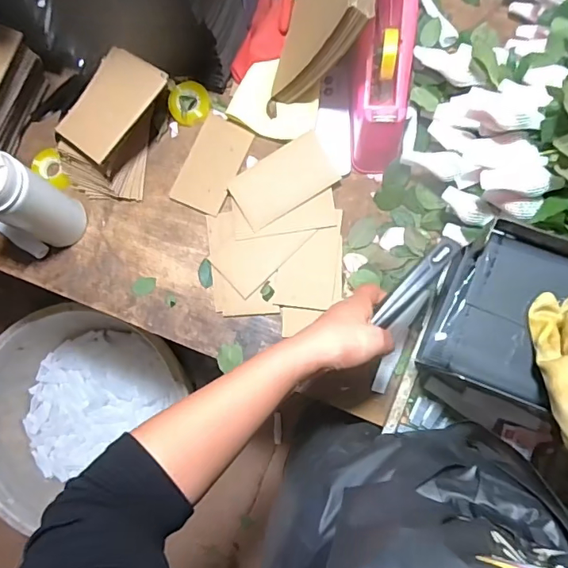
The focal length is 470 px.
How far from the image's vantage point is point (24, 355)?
1152mm

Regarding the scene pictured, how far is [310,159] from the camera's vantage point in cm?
63.8

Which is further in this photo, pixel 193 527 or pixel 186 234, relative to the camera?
pixel 193 527

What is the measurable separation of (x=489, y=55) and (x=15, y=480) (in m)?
1.322

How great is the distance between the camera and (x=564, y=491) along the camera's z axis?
0.539m

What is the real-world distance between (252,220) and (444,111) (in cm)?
27.9

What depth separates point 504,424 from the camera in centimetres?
57.1

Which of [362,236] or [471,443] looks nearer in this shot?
[471,443]

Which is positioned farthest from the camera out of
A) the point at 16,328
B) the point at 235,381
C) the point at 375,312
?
the point at 16,328

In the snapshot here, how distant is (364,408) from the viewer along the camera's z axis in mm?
598

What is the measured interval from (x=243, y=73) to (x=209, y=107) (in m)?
0.067

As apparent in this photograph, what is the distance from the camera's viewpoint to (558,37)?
0.568 metres

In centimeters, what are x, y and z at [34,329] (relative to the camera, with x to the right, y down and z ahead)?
(-63.5, 11.6, 115.4)

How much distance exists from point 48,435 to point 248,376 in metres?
1.054

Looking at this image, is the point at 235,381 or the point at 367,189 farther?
the point at 367,189

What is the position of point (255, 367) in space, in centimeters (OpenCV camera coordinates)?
(-2.6, 7.3, 40.5)

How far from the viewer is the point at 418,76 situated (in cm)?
64.2

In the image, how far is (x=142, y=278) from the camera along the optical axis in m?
0.643

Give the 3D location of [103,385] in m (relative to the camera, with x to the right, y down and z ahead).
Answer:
(-0.480, 0.270, 1.205)

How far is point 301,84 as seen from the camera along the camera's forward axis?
2.095ft

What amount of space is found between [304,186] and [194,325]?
239 mm

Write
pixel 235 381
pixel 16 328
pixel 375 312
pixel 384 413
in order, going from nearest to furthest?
pixel 235 381 < pixel 375 312 < pixel 384 413 < pixel 16 328

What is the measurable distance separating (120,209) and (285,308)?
0.273 metres
